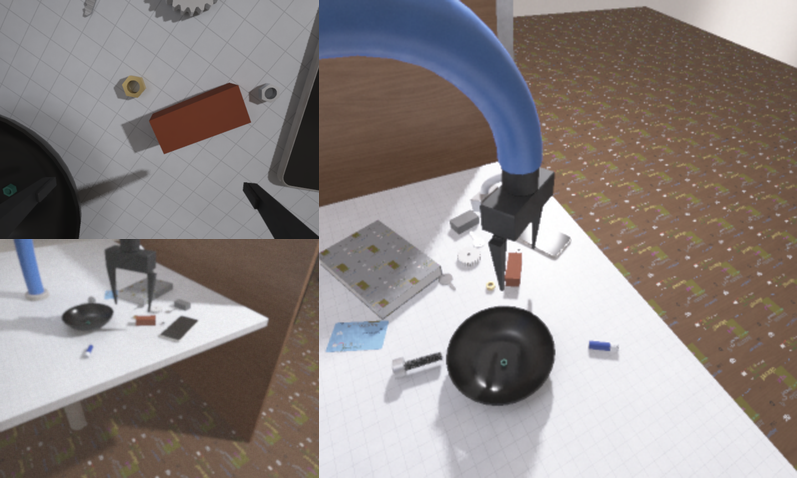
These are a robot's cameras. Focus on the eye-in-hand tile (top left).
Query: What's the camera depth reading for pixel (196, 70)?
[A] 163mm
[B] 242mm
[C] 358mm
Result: A
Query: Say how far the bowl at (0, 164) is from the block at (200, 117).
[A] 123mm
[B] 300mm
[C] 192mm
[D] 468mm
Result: C
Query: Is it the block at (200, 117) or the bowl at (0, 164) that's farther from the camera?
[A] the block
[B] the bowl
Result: B
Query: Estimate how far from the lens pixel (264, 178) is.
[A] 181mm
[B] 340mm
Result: A
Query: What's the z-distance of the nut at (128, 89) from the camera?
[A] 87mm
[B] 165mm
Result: B
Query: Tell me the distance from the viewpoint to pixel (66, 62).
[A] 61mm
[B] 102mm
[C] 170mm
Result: C
